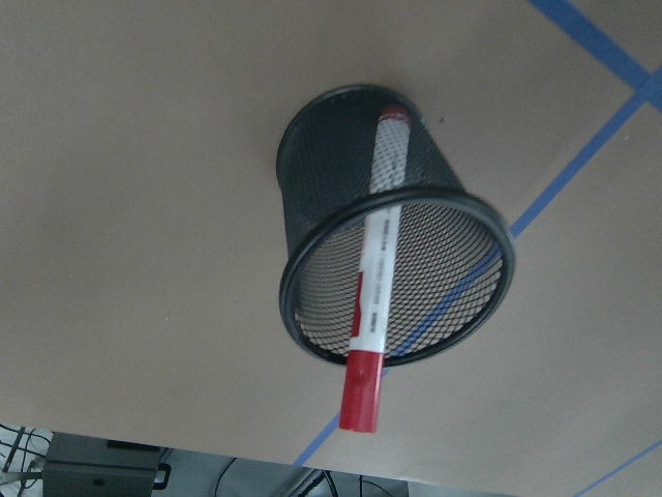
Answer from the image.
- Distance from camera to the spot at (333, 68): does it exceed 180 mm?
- Yes.
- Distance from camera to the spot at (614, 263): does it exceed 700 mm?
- No.
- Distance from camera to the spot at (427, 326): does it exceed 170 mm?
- Yes.
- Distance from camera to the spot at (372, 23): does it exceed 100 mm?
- Yes.
